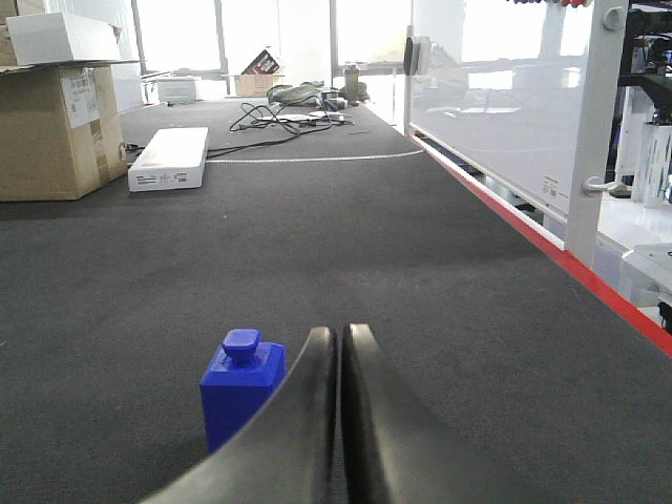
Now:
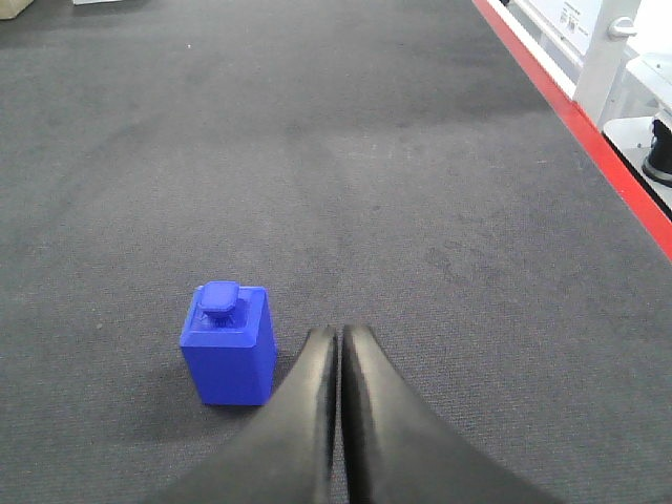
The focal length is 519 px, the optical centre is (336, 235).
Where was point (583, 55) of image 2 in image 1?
[566, 213]
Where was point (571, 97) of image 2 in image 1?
[562, 247]
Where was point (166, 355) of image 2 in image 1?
[180, 431]
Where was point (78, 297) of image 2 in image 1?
[101, 386]
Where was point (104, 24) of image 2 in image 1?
[154, 204]
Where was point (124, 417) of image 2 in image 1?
[132, 482]
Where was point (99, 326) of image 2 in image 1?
[117, 408]
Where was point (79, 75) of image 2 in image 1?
[127, 234]
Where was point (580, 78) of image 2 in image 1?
[566, 232]
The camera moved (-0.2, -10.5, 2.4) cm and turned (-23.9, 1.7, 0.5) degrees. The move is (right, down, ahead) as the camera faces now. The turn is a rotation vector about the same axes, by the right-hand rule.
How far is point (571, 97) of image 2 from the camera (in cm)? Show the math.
Match in image 1: (562, 247)
Lens distortion: small
Without the rotation = (562, 247) rotated by (23.9, -1.7, -0.5) degrees = (561, 18)
Parallax in y = 18 - 97 = -79 px
Pixels from centre = 18 - 235 = -217 px
Depth = (focal length * move down - pixels from centre * move ahead) / parallax = (519 * (-10.5) - (-217) * 2.4) / (-79) = (-5449.5 - (-520.8)) / (-79) = -4928.7 / (-79) = 62.4 cm
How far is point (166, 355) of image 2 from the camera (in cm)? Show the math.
Match in image 1: (180, 431)
Lens distortion: small
Without the rotation = (180, 431) rotated by (23.9, -1.7, -0.5) degrees = (174, 208)
Parallax in y = 208 - 355 = -147 px
Pixels from centre = 208 - 235 = -27 px
Depth = (focal length * move down - pixels from centre * move ahead) / parallax = (519 * (-10.5) - (-27) * 2.4) / (-147) = (-5449.5 - (-64.8)) / (-147) = -5384.7 / (-147) = 36.6 cm
